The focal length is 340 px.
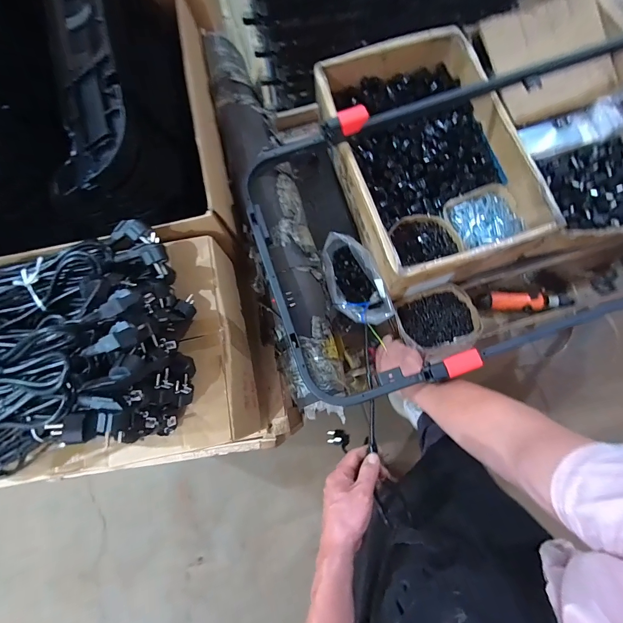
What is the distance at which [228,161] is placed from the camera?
0.717 meters

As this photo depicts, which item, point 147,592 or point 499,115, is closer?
point 499,115

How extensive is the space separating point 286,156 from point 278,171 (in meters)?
0.033

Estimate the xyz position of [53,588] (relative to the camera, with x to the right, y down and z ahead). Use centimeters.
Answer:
(-96.6, 104.0, 134.8)

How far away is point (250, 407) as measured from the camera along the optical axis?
2.034 ft

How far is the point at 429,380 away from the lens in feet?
1.715

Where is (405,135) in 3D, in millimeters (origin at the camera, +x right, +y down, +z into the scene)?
(226, -420, 807)

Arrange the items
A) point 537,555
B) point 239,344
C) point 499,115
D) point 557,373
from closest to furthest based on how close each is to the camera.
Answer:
1. point 537,555
2. point 239,344
3. point 499,115
4. point 557,373

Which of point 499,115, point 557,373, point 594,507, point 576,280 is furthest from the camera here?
point 557,373

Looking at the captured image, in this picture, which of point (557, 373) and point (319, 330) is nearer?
point (319, 330)

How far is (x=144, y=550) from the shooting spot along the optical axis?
4.525 feet

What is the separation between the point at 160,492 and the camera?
1397mm

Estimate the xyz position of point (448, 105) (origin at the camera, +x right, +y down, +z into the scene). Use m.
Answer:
(0.325, -0.487, 0.795)

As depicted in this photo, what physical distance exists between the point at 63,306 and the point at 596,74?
1.248 meters

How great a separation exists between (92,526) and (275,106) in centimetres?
195.8

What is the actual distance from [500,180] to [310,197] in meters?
0.454

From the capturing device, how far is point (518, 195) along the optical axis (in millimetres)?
745

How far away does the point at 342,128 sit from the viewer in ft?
2.110

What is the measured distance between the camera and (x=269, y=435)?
0.772 m

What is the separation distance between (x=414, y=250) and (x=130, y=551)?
1546 millimetres

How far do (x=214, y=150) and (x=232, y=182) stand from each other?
71 mm

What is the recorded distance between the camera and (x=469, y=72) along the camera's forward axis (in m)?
0.799

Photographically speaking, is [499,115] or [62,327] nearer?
[62,327]
